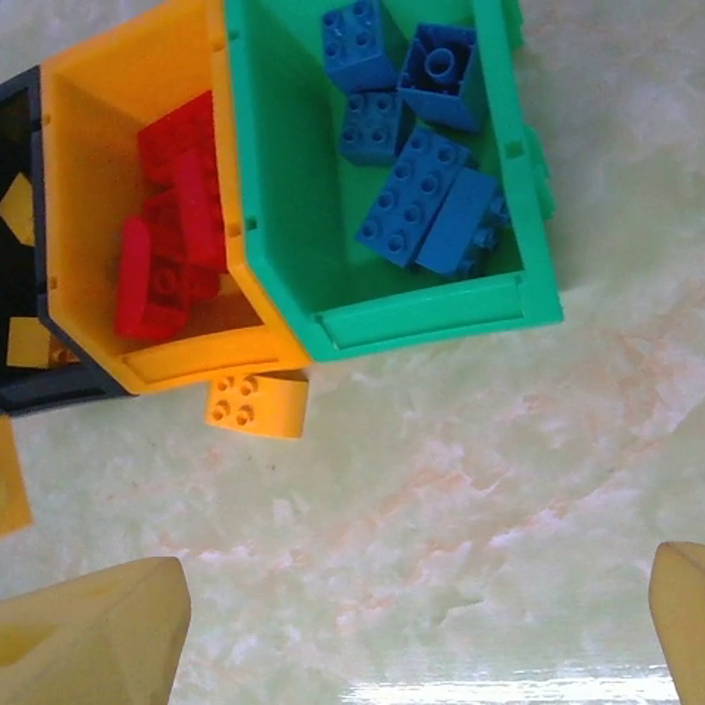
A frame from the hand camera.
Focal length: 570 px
Since the orange bin at [127, 77] won't move, the blue brick at [400, 219] must go to the left in the image to meet it.
The orange bin at [127, 77], when compared with the green container at [325, 268] in the photo, sits on the left.
best vertical move in the frame to get away from the blue brick at [400, 219]: down
